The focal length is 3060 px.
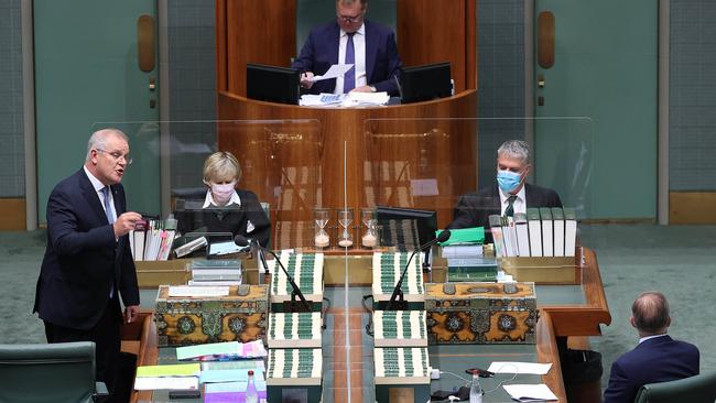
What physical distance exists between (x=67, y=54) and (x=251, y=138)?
6.13 metres

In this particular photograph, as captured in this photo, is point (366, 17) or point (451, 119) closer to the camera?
point (451, 119)

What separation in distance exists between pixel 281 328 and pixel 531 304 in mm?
1136

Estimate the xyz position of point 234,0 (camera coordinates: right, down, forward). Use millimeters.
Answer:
(-722, -1171, 17844)

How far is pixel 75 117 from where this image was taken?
66.9ft

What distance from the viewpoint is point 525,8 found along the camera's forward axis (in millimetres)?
20203

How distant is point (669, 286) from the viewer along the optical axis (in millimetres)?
17656

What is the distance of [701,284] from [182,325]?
6.88m

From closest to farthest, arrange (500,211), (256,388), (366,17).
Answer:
1. (256,388)
2. (500,211)
3. (366,17)

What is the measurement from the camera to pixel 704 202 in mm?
20703

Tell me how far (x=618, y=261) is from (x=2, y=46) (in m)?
4.33

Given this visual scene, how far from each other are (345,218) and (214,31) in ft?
23.1

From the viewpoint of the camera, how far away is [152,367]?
10906mm

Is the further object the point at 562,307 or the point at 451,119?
the point at 451,119

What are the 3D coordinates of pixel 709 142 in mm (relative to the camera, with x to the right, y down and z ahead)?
(2376, -398, 20687)

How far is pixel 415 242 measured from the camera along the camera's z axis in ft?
41.4

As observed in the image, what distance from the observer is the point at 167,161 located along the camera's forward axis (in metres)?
14.1

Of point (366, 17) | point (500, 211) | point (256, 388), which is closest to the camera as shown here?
point (256, 388)

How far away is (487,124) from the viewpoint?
14.5 meters

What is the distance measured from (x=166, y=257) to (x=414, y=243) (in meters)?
1.03

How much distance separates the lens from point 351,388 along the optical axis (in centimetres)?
1052

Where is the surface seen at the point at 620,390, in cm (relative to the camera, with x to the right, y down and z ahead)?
(89, 64, 1039)
